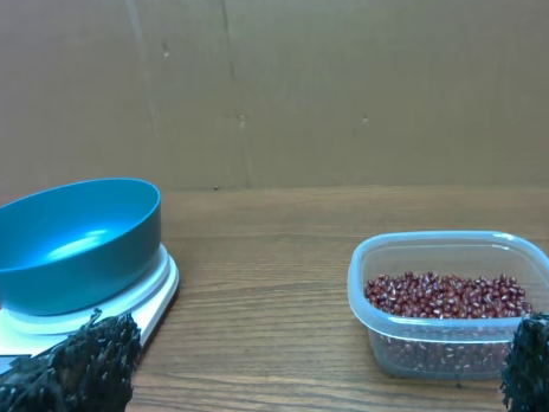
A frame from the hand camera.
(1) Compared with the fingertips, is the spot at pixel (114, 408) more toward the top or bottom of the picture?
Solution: The spot at pixel (114, 408) is nearer the bottom of the picture than the fingertips.
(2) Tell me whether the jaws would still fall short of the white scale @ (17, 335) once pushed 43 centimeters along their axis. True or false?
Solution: false
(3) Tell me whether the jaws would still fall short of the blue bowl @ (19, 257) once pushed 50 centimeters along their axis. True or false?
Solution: false
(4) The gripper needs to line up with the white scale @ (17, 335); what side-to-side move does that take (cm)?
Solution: 27.0 centimeters left.
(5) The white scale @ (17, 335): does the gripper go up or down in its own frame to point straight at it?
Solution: Move down.
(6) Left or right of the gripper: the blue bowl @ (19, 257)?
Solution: Looks like left.
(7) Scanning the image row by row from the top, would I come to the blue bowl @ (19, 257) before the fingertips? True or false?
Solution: True.
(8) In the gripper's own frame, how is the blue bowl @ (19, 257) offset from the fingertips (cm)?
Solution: Move the gripper 30.9 centimeters left, 14.1 centimeters down and 24.5 centimeters forward.
